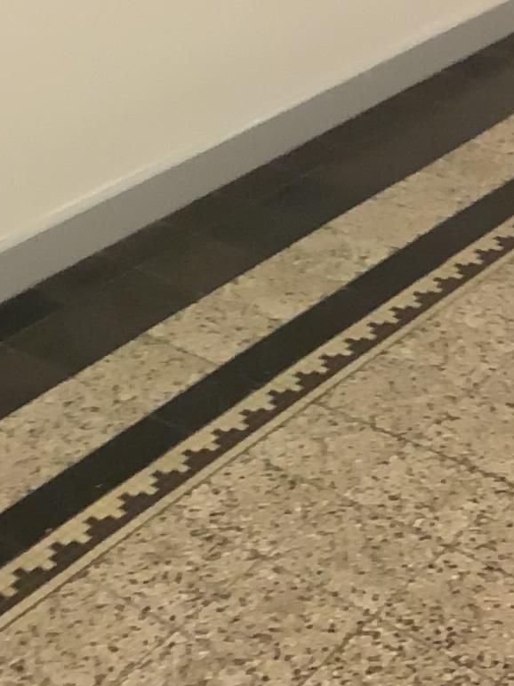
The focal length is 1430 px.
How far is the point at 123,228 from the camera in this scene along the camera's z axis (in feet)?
10.5

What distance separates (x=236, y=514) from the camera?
233 centimetres

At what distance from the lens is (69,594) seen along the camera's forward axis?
7.09 feet

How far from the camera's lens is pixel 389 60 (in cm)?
386

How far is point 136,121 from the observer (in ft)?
10.3

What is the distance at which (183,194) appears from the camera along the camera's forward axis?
10.9 feet

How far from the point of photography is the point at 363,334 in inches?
111

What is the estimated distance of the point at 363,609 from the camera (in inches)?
84.1
